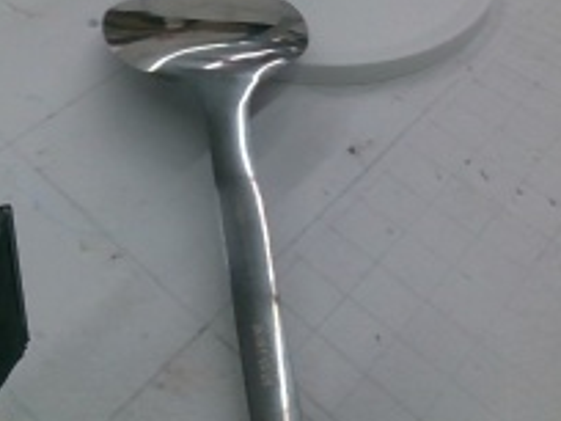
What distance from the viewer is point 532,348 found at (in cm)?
22.8

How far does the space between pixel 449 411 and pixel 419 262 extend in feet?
0.192

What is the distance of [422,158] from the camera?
10.78 inches

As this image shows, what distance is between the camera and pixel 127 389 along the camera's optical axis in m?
0.208

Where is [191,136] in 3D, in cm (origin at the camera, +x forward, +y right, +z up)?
(27.2, -4.1, 3.4)

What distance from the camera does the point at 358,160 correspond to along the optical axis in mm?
270

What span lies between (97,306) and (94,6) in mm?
177

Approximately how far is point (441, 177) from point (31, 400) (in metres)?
0.188

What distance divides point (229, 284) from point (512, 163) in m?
0.141

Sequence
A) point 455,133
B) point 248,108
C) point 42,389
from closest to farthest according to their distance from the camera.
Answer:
point 42,389, point 248,108, point 455,133

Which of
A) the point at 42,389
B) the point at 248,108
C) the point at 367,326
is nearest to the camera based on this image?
the point at 42,389

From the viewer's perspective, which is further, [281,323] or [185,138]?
[185,138]

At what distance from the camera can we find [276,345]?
213 mm

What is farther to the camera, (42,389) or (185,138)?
(185,138)

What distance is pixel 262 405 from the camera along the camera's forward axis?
0.201 meters

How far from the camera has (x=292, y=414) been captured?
0.201m

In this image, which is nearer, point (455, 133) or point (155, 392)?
point (155, 392)

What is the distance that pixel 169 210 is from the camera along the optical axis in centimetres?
25.0

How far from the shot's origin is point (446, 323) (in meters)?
0.231

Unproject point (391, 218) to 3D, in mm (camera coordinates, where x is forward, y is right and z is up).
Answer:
(255, 46, -3)

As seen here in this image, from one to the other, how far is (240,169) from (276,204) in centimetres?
2.2

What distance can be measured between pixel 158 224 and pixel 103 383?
6.8cm

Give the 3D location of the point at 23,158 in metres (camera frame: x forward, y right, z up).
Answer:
(0.260, -0.115, 0.023)
